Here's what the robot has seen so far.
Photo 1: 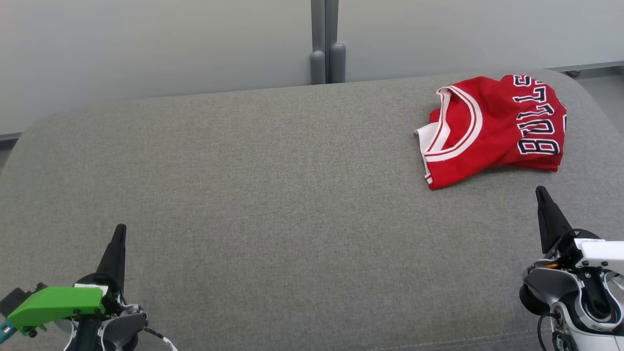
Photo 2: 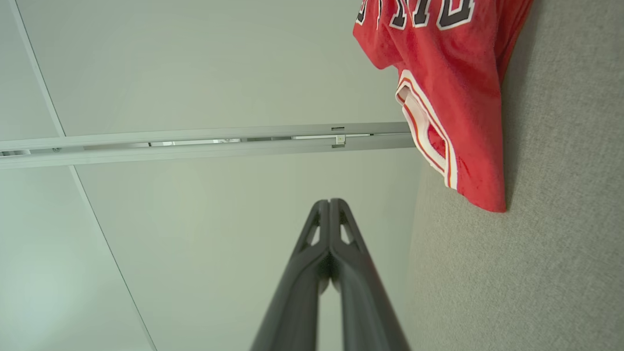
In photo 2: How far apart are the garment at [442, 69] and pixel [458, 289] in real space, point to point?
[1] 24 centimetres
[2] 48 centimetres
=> 1
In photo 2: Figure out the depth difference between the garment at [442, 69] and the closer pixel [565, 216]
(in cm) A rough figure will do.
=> 3 centimetres
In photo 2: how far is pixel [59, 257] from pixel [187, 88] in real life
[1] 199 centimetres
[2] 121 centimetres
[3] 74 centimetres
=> 3
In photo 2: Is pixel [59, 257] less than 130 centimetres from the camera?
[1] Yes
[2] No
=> 1
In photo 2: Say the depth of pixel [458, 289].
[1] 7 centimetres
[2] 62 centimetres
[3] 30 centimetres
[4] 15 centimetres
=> 3
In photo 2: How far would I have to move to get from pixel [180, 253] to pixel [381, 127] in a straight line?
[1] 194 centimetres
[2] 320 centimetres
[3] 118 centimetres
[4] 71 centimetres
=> 4
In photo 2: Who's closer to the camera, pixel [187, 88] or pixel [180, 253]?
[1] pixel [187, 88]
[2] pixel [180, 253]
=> 1
